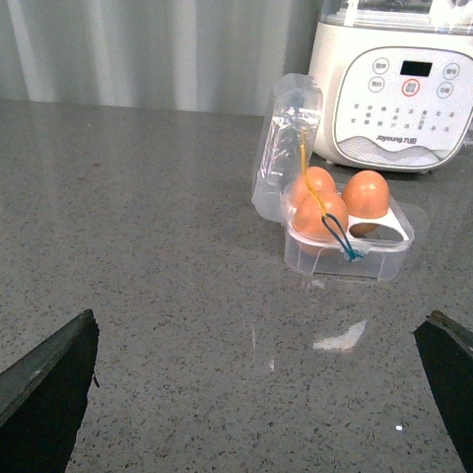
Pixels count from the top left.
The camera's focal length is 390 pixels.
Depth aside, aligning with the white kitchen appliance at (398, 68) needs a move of 188 millimetres to the right and 20 millimetres up.
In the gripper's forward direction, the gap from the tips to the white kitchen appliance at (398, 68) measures 395 millimetres.
